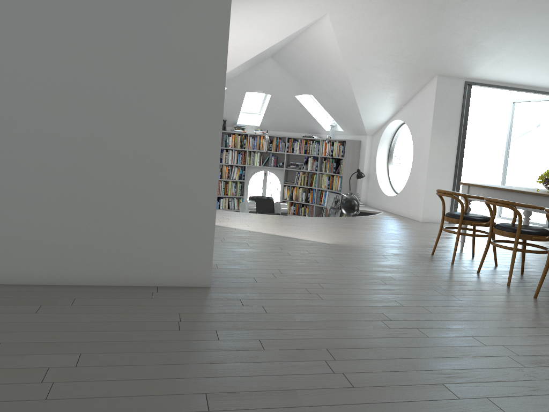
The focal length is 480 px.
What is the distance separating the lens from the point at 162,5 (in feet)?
10.1

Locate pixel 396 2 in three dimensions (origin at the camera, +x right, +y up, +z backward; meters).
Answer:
(1.58, 2.44, -6.16)

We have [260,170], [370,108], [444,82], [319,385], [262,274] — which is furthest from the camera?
[260,170]

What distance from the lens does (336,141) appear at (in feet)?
35.0

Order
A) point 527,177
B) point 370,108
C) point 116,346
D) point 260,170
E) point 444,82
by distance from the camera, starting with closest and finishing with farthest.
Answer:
point 116,346 < point 444,82 < point 370,108 < point 260,170 < point 527,177

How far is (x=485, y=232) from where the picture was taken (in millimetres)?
5062

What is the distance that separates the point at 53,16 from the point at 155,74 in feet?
2.26

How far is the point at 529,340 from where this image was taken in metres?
2.80

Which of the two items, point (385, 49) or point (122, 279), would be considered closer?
point (122, 279)

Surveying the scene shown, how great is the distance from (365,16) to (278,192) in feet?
102

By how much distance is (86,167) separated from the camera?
307cm

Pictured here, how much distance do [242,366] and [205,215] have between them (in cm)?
132

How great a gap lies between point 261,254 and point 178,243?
139cm

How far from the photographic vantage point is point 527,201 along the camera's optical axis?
466cm

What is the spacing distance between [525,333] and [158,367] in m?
2.21

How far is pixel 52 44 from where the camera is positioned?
2.95 m

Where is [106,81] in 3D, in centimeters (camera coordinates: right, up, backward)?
(-108, 71, -305)

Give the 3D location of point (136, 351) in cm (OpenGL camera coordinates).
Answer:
(-65, -75, -223)

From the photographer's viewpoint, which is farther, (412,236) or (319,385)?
(412,236)

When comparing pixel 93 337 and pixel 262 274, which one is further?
pixel 262 274

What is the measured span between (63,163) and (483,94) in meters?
22.6

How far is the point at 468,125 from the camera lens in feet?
74.0

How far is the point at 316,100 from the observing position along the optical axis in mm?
10822
